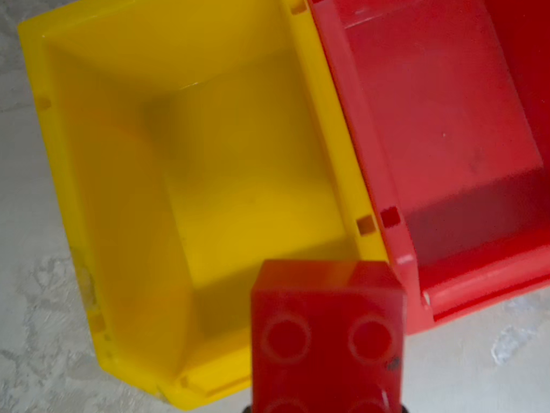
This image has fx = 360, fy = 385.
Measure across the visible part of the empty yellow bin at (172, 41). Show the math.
Physical size ≈ 11.9 cm
Edges: (63, 220), (345, 132)
Size in the image = √((345 - 63)² + (220 - 132)²) = 295 px
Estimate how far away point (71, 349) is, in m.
0.225
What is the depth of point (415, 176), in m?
0.210
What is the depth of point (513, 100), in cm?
21.2
